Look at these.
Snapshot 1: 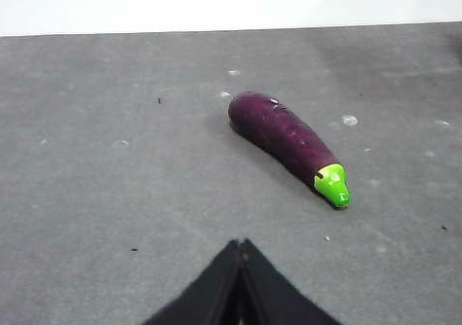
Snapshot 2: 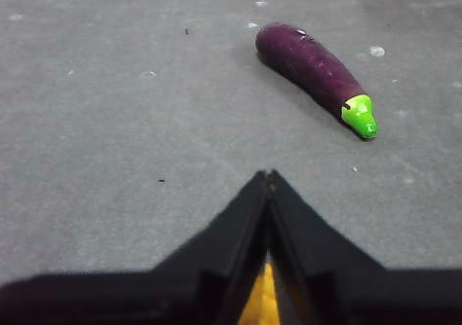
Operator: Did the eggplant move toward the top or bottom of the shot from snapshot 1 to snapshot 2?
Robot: top
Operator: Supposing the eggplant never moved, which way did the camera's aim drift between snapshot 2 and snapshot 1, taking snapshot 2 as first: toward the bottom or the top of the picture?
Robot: the top
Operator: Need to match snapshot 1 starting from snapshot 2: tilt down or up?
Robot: up
